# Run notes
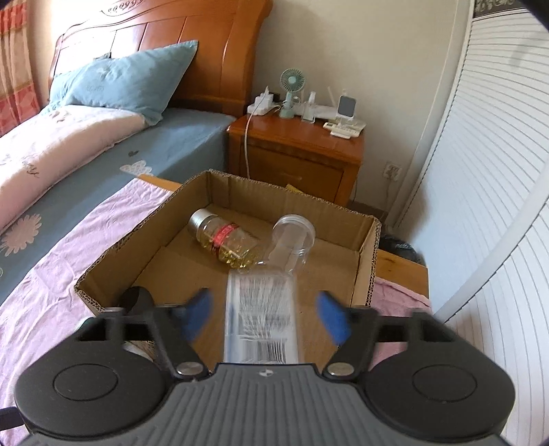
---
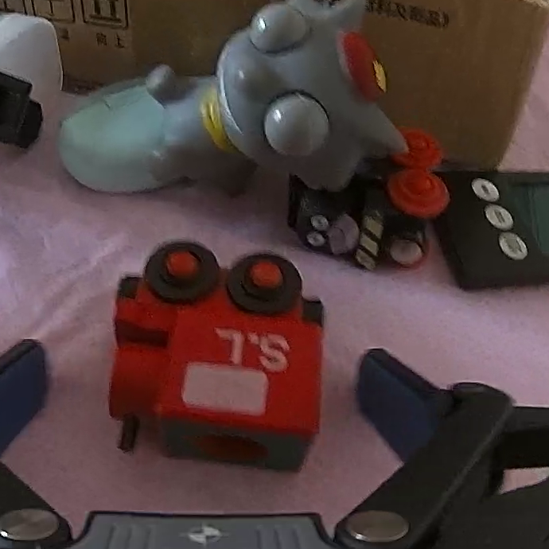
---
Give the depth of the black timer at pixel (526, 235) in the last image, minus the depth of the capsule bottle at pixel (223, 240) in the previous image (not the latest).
-94mm
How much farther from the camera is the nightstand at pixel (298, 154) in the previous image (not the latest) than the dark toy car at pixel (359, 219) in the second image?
644mm
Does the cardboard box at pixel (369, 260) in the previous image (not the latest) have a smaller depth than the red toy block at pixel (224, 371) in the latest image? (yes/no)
no
